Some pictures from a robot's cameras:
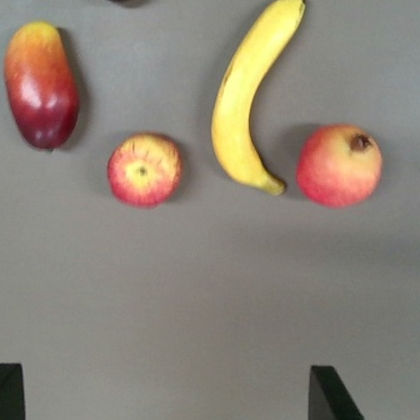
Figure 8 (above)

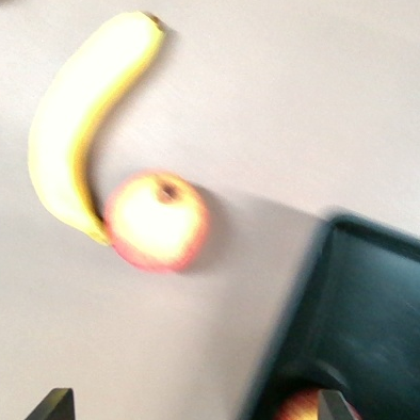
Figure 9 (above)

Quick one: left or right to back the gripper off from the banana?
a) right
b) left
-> a) right
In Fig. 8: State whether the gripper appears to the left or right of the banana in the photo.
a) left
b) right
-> a) left
